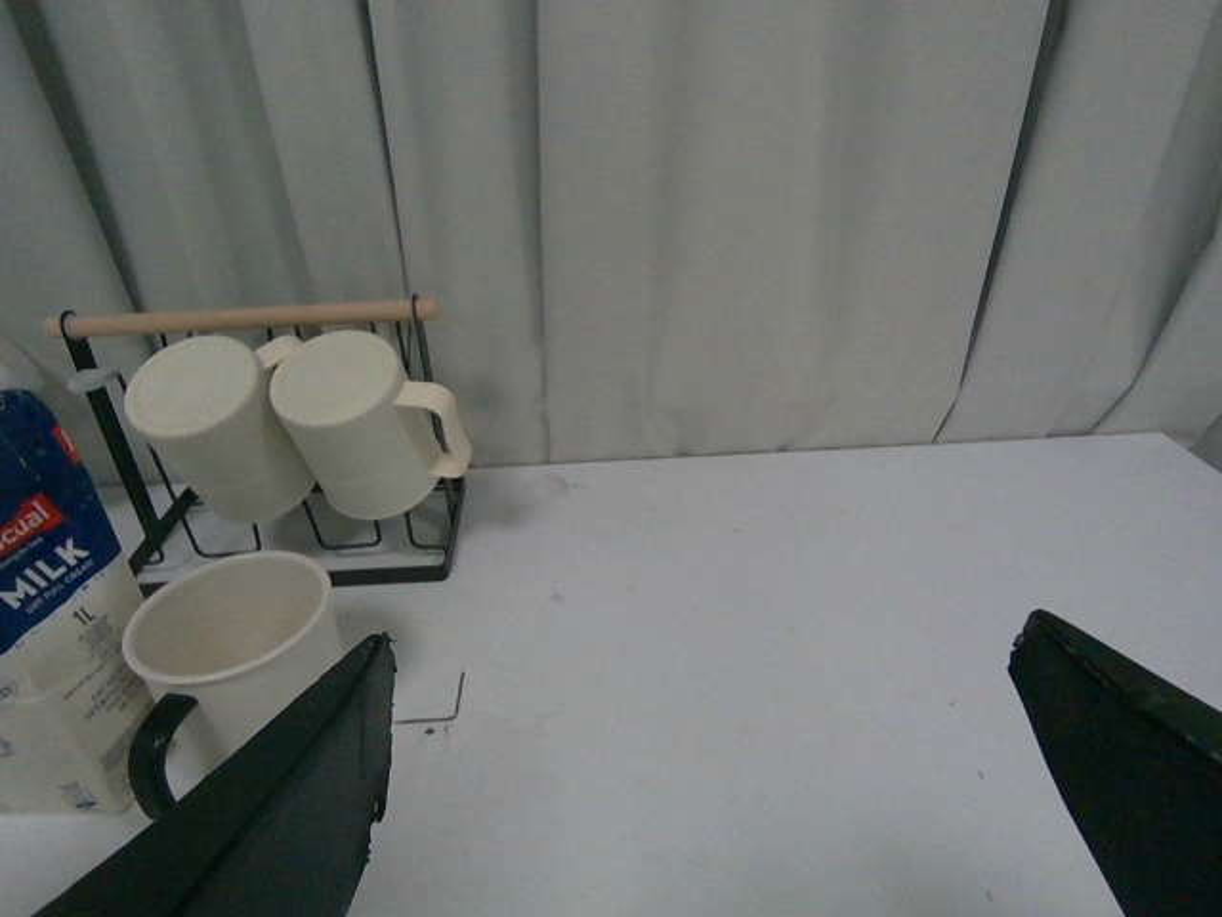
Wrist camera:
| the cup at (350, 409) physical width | 8.6 cm. |
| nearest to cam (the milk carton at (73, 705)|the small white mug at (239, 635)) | The milk carton. |
